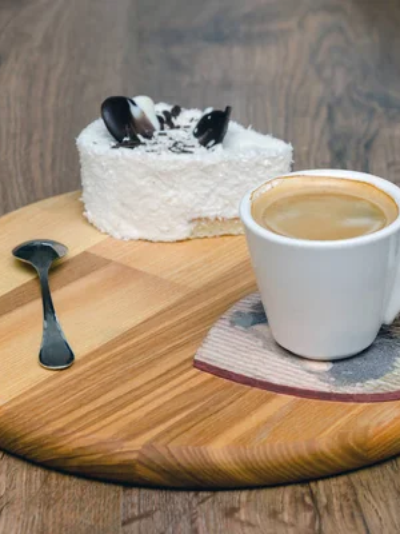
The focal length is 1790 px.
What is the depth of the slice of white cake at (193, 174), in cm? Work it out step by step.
Edges: (75, 143), (293, 161)
Physical span ~ 11.5 cm
Span in the image = sqrt((293 - 75)**2 + (161 - 143)**2) = 219 px
Depth = focal length * physical span / span in the image = 1790 * 11.5 / 219 = 94.0 cm
